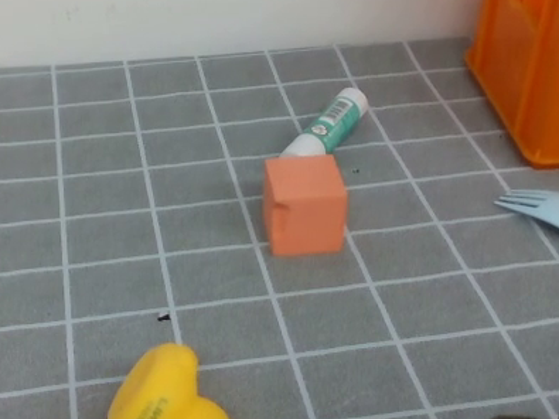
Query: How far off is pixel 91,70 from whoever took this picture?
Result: Its depth is about 60.7 centimeters.
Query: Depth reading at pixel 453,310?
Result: 41.8 centimeters.
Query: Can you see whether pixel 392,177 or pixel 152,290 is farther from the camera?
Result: That would be pixel 392,177.
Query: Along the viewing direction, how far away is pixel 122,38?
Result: The camera is 61.4 centimeters from pixel 122,38.
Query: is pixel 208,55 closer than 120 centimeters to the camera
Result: Yes
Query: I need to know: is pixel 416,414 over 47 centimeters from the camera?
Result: No
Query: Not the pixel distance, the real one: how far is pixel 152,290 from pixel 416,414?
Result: Just about 14.2 centimeters.
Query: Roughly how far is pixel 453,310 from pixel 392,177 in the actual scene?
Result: roughly 11.4 centimeters
